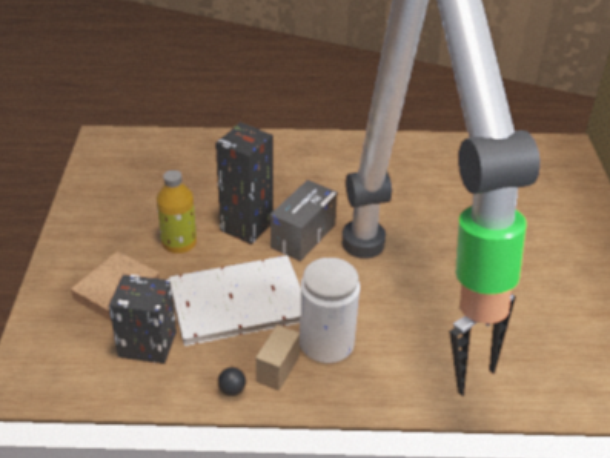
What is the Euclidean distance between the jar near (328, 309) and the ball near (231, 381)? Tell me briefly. Straight line: 0.17 meters.
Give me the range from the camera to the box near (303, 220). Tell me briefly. Depth: 1.37 meters.
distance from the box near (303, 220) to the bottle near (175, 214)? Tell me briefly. About 0.22 meters.
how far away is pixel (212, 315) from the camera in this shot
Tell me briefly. I'd say 1.29 meters.
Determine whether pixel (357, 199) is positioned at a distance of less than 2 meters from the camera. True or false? true
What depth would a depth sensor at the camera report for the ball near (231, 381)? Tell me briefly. Close to 1.17 meters.
